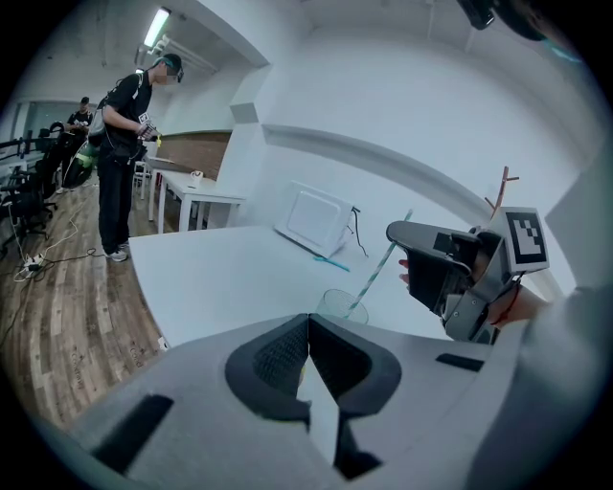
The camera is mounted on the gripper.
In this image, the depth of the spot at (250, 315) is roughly 23.3 cm.
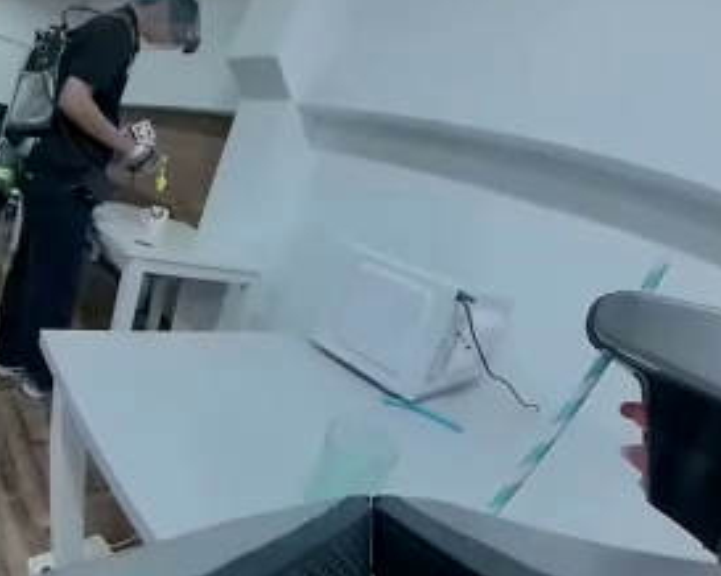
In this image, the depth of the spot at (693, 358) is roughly 12.1 cm.
